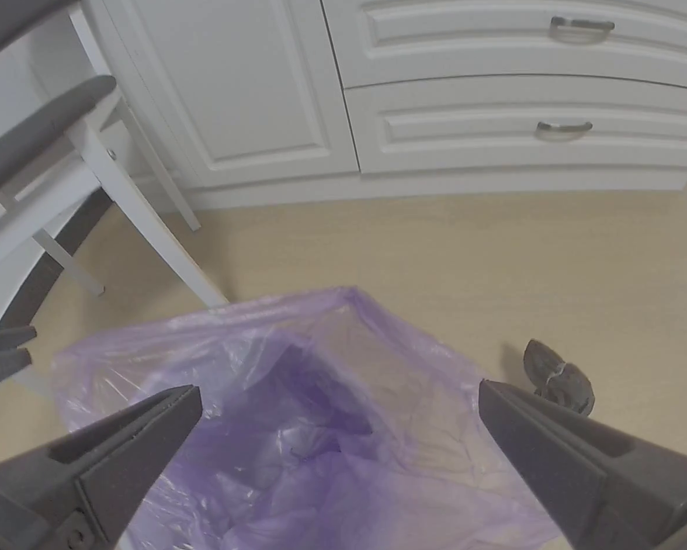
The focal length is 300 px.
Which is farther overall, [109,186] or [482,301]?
[482,301]

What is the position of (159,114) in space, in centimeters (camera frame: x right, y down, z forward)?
(-39.8, -33.6, 52.9)

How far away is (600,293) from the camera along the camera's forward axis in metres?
0.42

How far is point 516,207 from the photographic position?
569 millimetres

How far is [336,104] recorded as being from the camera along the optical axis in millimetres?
483

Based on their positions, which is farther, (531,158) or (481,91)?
(531,158)

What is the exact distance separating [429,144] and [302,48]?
285 mm

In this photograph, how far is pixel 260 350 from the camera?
0.24 meters

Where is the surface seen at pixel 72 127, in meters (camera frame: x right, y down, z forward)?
(-0.259, -0.133, 0.202)

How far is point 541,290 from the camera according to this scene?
458 mm

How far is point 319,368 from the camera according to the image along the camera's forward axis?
0.750 feet

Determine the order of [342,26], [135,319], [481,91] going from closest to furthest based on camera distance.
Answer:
[342,26] → [481,91] → [135,319]

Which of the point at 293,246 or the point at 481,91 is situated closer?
the point at 481,91

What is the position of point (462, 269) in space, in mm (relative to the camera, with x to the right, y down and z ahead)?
(210, -7, 517)

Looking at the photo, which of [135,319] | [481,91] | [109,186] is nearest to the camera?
[109,186]

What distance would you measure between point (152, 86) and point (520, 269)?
2.593ft

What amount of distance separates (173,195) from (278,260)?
31.5 centimetres

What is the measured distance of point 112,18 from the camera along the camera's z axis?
0.35 metres

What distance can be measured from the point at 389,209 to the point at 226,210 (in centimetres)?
43.5

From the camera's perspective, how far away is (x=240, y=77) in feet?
1.50

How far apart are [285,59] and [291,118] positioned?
0.12 metres

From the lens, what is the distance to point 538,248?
0.50 metres

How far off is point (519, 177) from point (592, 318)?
0.31 m
